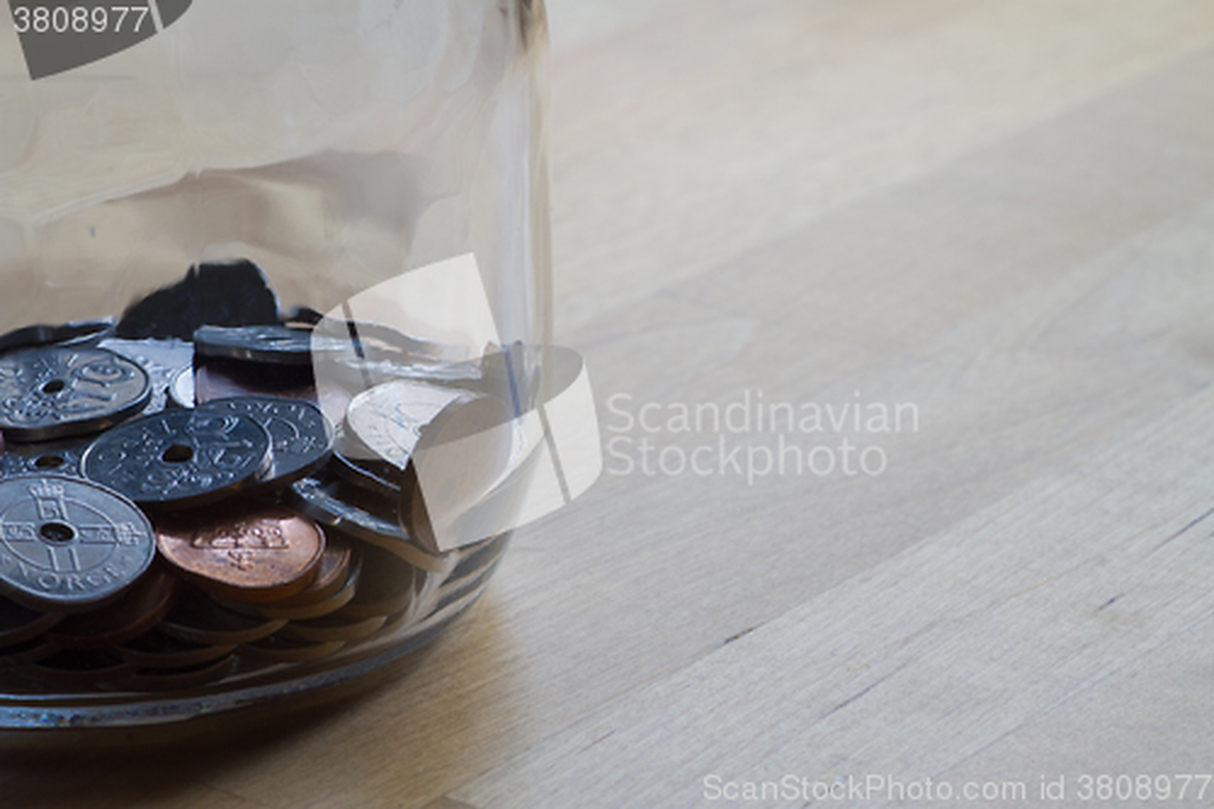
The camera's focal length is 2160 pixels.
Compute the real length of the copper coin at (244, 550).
1.8 centimetres.
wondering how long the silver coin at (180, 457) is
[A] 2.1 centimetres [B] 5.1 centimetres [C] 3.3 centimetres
[A]
